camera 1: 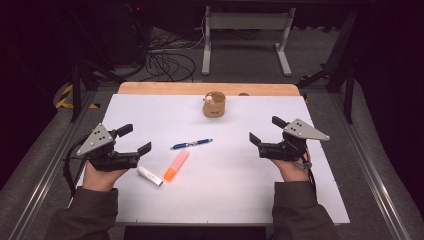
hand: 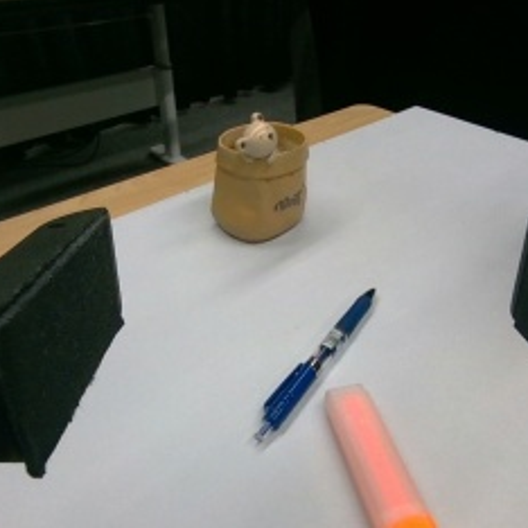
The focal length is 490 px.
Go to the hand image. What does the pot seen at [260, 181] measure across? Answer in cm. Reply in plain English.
That'd be about 7.6 cm.
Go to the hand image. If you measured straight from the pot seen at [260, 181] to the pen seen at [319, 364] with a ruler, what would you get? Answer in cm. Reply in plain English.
I get 15.9 cm.
